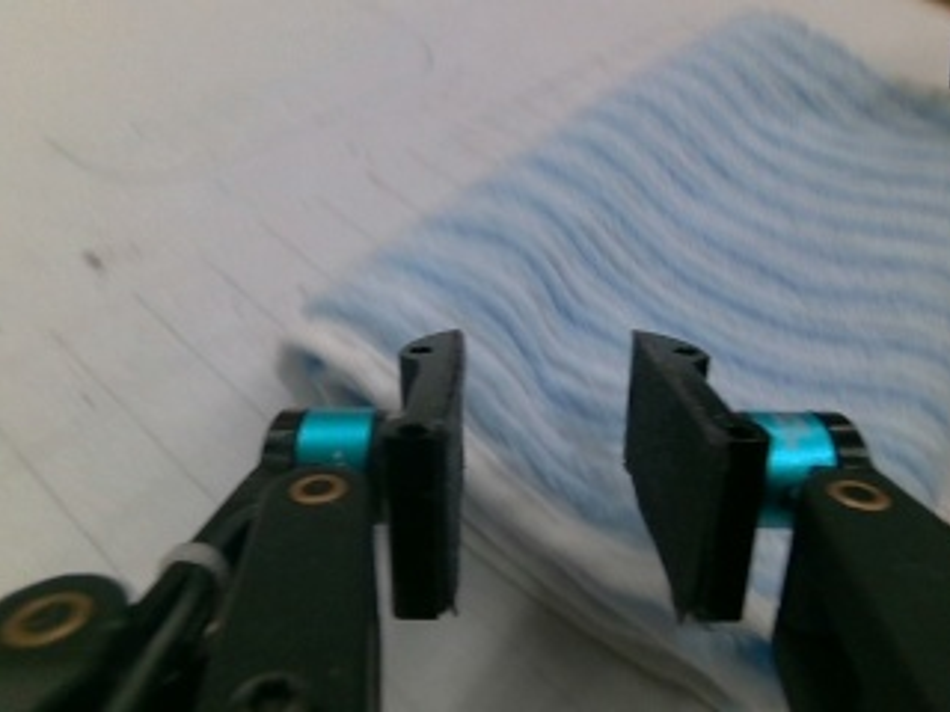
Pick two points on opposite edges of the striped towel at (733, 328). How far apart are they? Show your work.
Physical size: about 15.1 cm
Opposite edges: (509, 163), (937, 479)
Apparent size = sqrt((937 - 509)^2 + (479 - 163)^2) = 532 px
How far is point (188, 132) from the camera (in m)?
0.20
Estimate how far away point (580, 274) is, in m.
0.19
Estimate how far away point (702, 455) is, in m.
0.08
